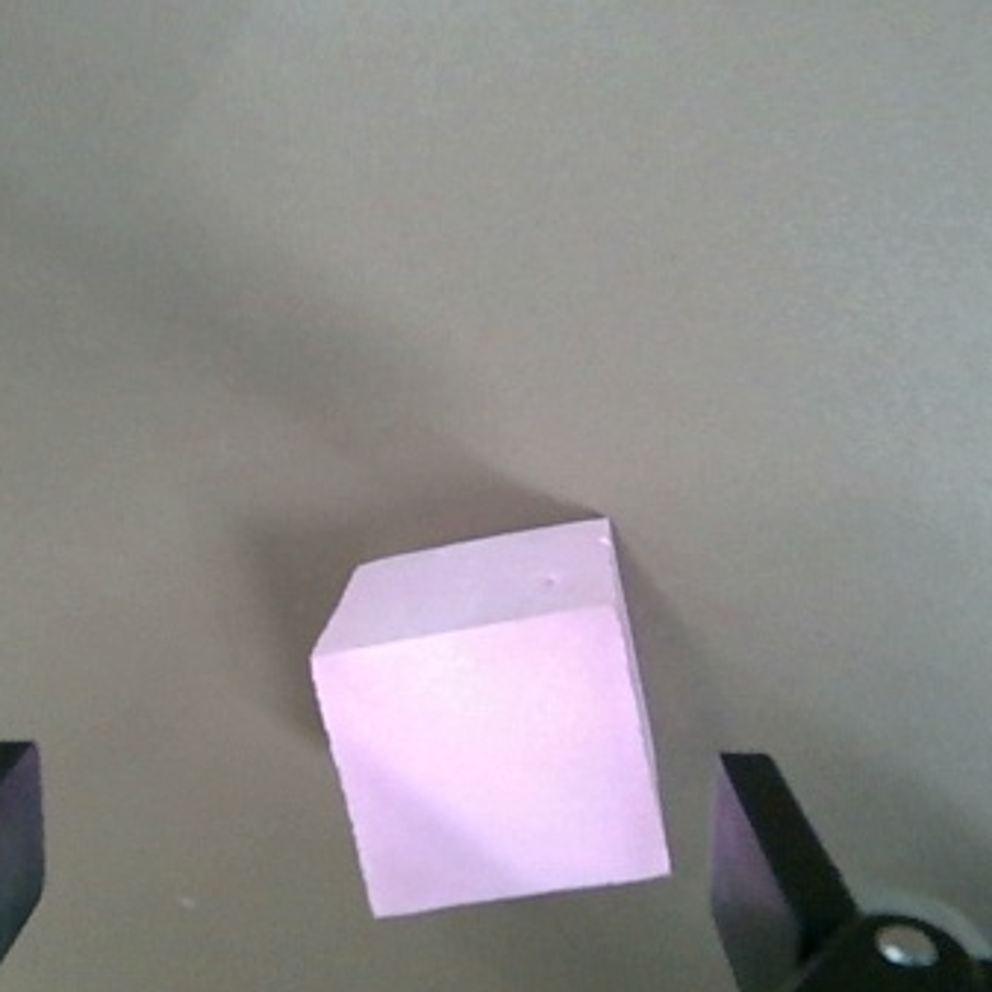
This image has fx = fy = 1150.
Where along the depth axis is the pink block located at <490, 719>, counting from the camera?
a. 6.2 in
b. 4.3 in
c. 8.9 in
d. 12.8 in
c
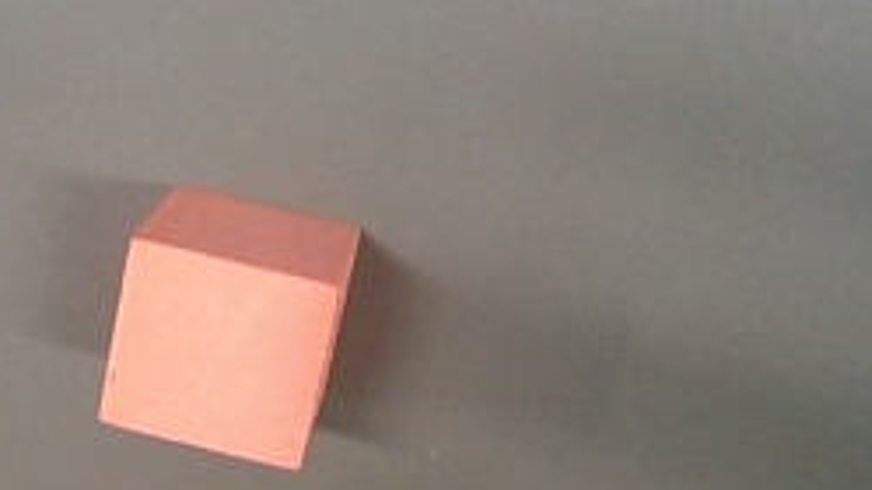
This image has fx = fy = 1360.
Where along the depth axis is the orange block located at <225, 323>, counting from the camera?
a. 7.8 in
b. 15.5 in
b
